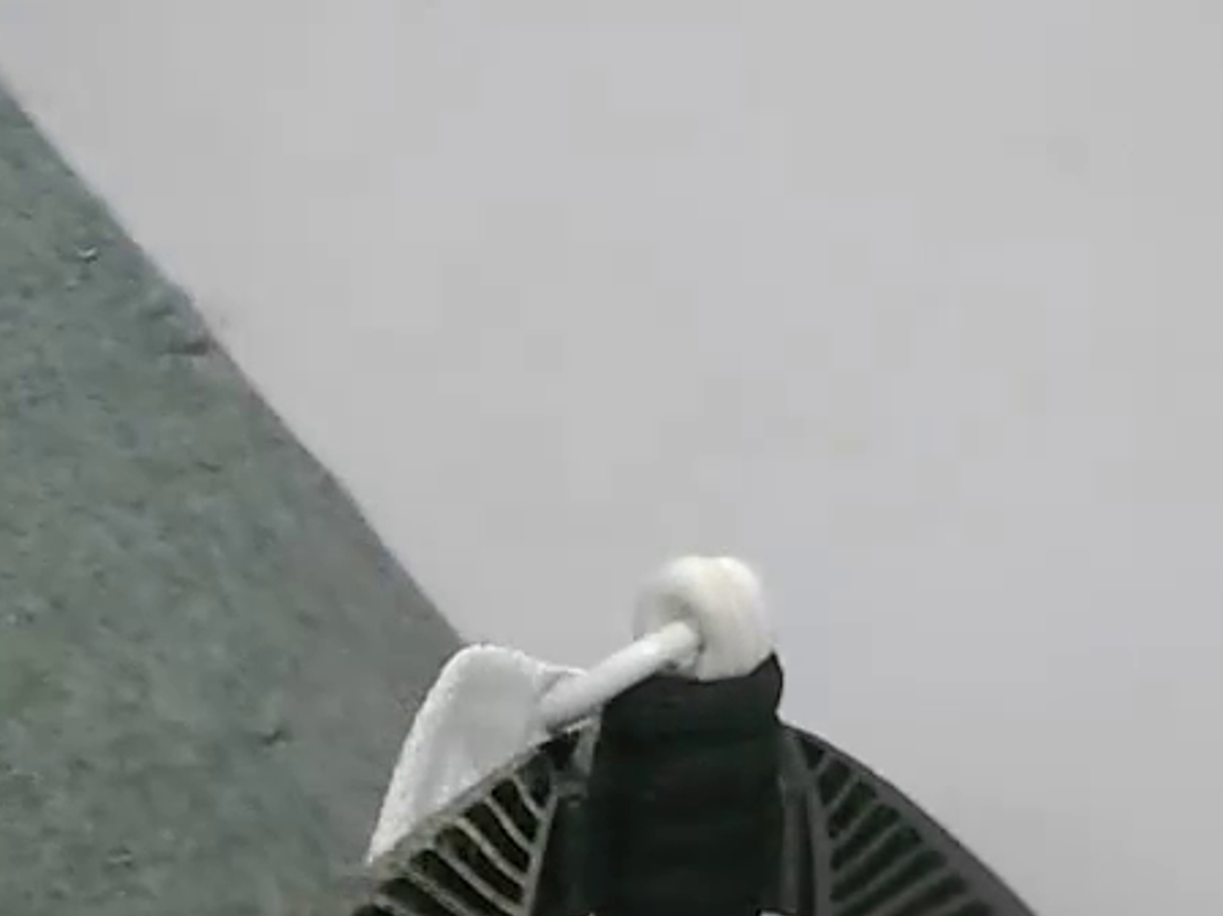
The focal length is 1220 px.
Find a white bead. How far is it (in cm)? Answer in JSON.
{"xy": [702, 610], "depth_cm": 12.3}
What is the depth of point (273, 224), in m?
0.507
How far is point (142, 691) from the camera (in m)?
0.387
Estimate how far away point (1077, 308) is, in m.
0.373
